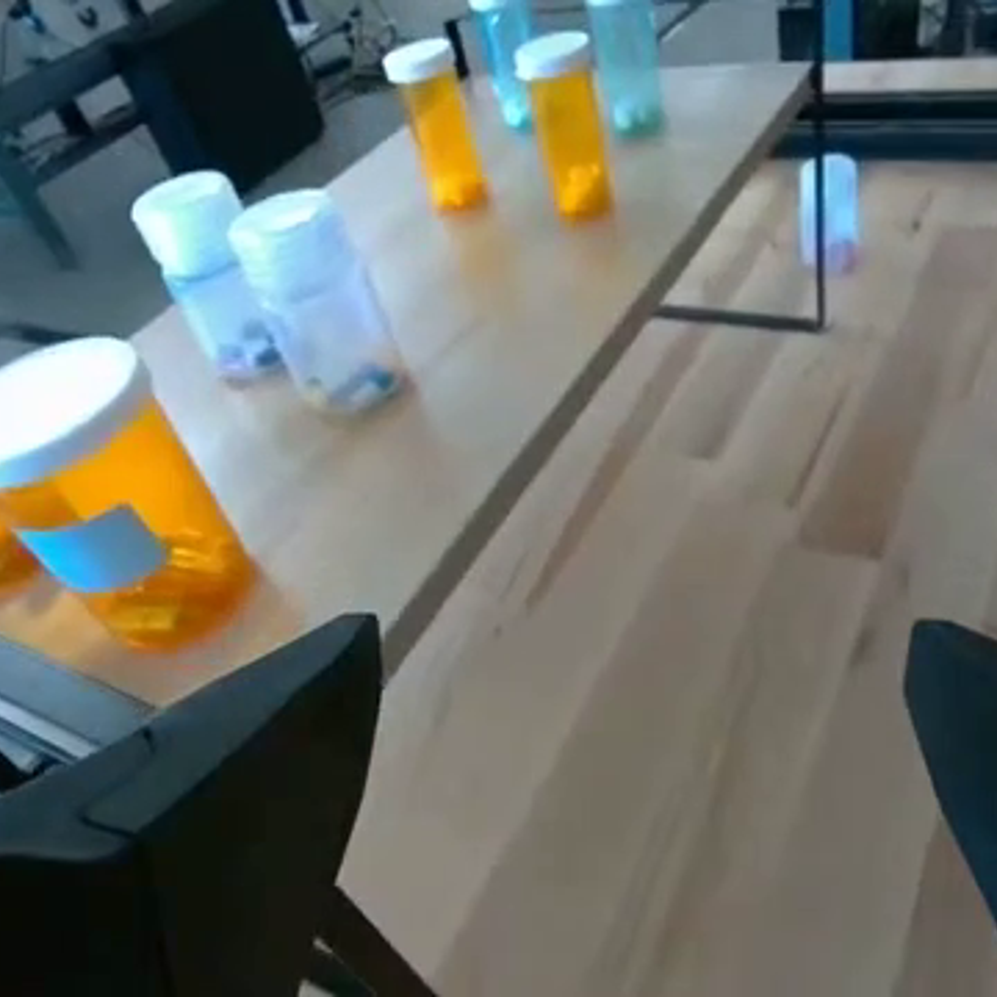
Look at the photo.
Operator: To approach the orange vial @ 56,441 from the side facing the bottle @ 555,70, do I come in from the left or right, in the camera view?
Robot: right
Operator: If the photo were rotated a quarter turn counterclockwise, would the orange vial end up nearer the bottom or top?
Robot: bottom
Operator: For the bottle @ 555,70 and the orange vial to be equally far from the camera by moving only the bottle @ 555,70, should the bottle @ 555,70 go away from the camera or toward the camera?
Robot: toward the camera
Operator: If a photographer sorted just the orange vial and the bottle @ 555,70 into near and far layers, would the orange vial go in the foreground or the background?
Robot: the foreground
